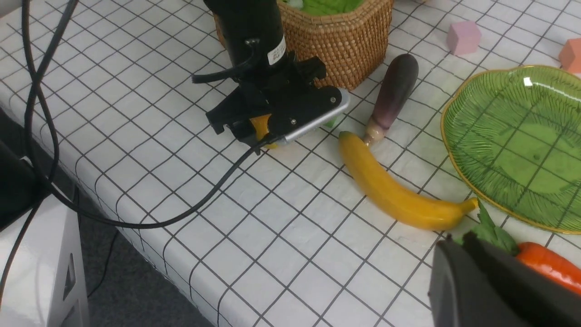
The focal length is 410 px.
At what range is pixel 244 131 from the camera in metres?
0.459

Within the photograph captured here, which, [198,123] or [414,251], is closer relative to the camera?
[414,251]

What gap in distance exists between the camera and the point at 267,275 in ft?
1.508

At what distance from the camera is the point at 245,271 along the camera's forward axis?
46.4 centimetres

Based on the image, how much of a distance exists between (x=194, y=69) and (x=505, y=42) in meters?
0.494

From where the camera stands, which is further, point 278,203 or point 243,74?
point 278,203

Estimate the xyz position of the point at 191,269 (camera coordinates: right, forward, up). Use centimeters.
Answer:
(-12.3, 47.1, -11.2)

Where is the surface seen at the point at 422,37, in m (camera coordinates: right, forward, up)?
(0.200, 0.673, 0.217)

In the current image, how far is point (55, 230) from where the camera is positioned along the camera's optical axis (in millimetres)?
531

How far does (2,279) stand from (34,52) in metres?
0.421

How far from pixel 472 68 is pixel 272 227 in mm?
393

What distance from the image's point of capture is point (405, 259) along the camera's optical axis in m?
0.462

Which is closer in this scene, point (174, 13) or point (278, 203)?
point (278, 203)

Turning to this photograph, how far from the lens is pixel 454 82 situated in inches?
24.06

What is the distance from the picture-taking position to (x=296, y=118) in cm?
40.9

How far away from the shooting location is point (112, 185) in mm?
541

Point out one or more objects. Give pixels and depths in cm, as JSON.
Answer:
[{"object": "basket", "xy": [353, 41], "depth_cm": 53.0}]

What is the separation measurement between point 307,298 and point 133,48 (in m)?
0.513
